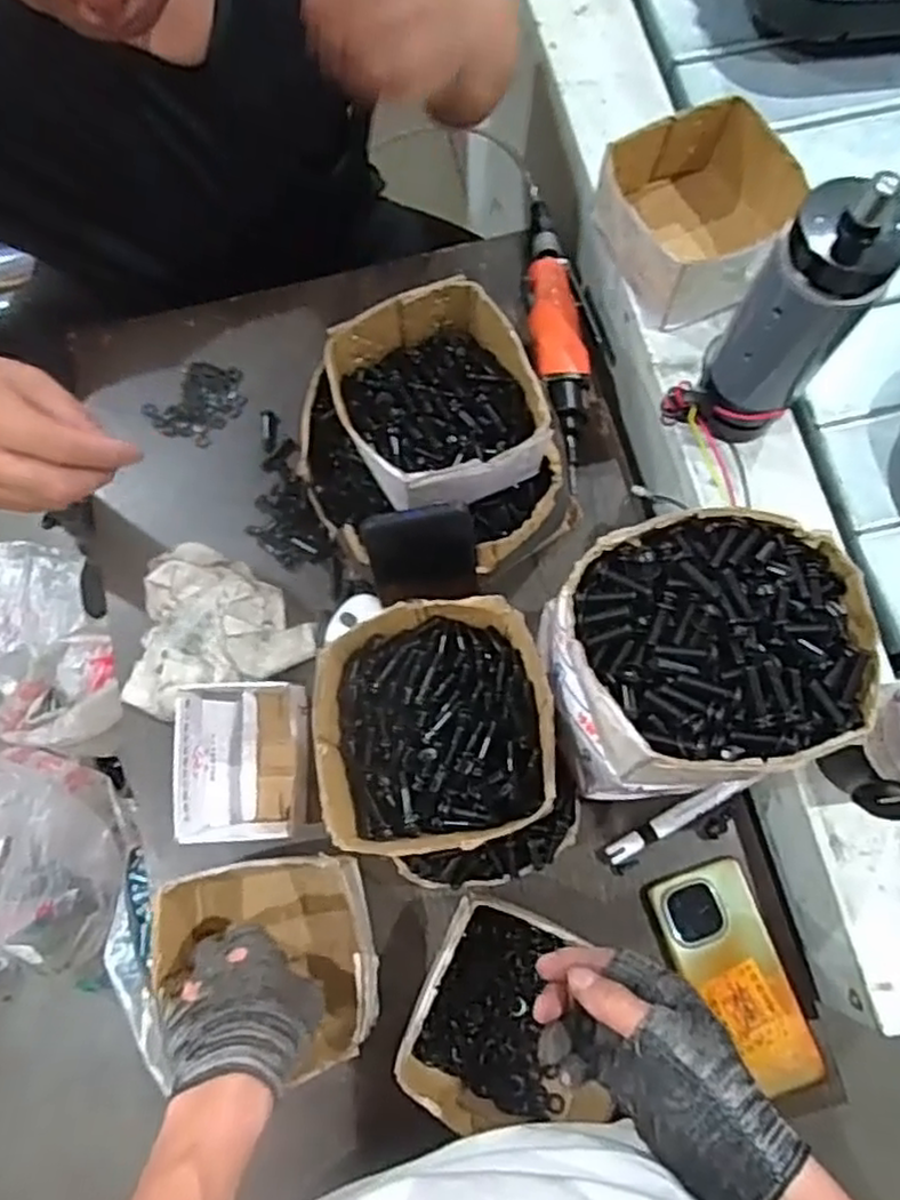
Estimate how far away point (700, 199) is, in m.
0.62
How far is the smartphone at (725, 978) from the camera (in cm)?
59.2
